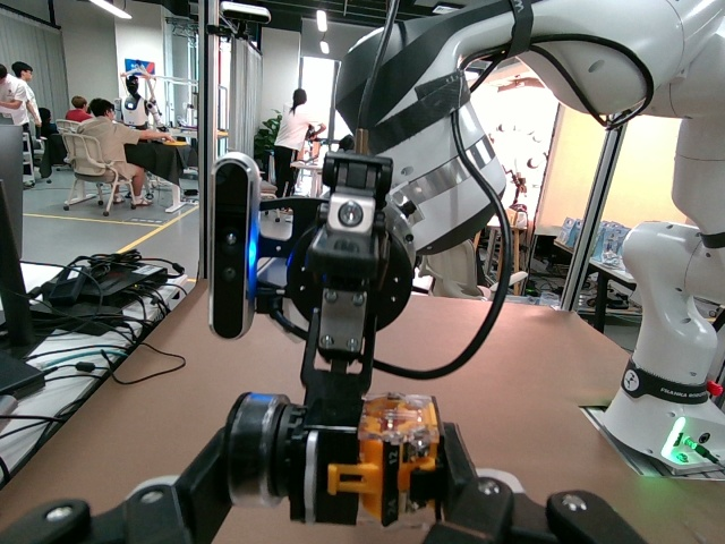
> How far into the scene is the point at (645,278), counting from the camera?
About 77.0 cm.
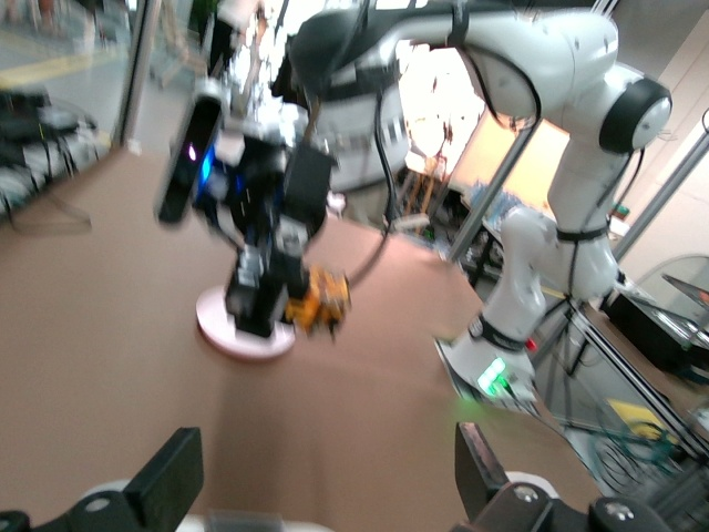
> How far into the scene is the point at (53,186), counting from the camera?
About 99.1 cm.
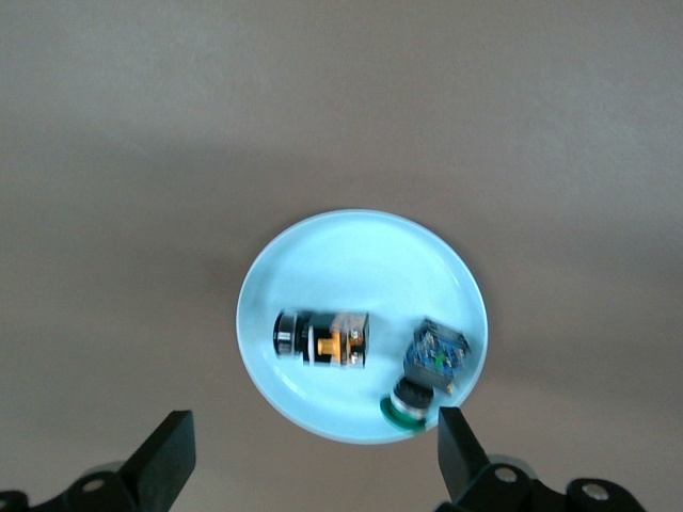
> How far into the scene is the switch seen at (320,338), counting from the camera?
About 29.1 cm.
